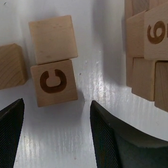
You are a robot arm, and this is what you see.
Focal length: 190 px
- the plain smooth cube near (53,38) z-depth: 5.0 inches.
